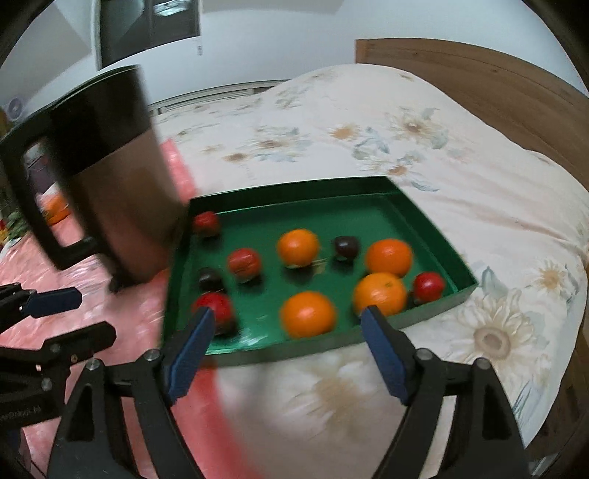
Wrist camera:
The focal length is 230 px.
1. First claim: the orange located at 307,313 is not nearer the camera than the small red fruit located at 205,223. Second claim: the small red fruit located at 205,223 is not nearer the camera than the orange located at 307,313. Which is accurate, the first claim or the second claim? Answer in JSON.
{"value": "the second claim"}
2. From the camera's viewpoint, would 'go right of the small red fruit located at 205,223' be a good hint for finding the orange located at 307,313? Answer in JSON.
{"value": "yes"}
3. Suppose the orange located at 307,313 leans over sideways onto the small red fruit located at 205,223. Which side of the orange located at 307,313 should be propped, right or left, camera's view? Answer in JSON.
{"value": "left"}
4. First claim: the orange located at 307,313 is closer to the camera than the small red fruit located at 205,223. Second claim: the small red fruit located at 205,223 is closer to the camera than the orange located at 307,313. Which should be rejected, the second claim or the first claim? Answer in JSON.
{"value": "the second claim"}
